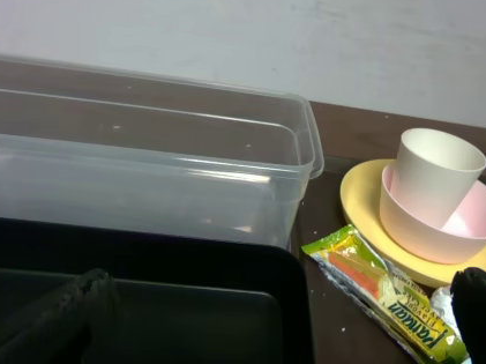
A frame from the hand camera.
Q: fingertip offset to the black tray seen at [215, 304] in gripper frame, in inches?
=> left: 1.9 / down: 5.6 / forward: 4.9
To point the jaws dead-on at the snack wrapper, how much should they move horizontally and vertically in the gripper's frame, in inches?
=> right: 3.4 / down: 6.3
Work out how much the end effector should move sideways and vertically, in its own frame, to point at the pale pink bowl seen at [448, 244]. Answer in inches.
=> right: 5.5 / down: 5.2
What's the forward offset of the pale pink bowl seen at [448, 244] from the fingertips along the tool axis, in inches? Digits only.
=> 7.1
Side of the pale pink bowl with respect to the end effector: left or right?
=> right
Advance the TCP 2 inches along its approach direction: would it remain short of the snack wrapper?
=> Yes.
